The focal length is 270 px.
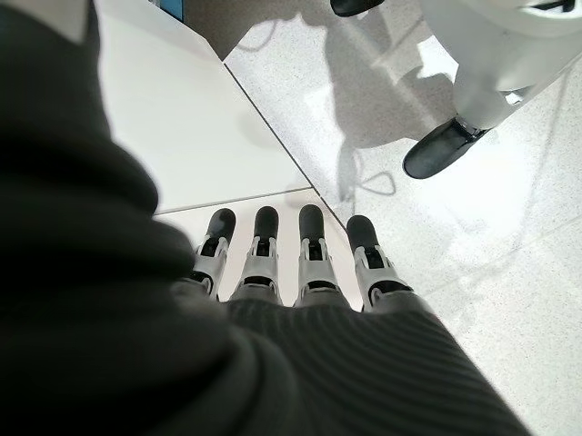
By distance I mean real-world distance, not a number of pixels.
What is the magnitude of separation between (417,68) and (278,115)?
268 mm

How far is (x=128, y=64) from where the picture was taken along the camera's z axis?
0.291m

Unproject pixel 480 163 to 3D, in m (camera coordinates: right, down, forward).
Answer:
(0.349, -0.094, 0.441)

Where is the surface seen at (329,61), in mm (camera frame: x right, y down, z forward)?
(121, -313, 529)

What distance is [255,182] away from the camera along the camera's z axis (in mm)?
342

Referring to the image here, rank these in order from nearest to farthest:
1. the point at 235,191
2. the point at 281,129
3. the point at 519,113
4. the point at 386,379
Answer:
the point at 386,379
the point at 235,191
the point at 519,113
the point at 281,129

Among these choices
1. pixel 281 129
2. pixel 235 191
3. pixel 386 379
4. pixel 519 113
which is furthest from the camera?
pixel 281 129

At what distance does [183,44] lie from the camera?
1.449ft

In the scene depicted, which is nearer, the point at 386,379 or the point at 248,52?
the point at 386,379

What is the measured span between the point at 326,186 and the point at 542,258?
367 mm

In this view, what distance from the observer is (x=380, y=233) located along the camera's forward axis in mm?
526

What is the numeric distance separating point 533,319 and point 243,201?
51.4 cm

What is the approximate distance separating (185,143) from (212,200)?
74 millimetres

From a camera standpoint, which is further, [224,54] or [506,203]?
[224,54]

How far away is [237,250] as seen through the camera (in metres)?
0.244

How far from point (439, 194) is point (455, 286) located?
0.166 meters

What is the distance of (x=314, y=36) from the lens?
0.538m

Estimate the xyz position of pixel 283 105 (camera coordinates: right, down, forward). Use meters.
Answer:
(0.034, -0.248, 0.583)

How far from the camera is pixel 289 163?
0.479 meters

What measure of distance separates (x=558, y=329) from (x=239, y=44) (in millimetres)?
807

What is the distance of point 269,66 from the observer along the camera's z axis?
23.12 inches

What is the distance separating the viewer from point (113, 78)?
25.9cm

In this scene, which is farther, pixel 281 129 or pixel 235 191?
pixel 281 129
